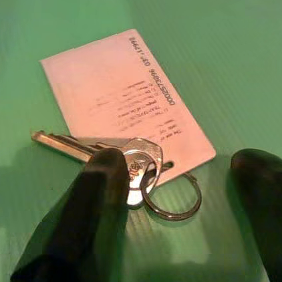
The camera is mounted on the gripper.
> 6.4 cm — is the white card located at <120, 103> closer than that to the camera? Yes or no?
No.
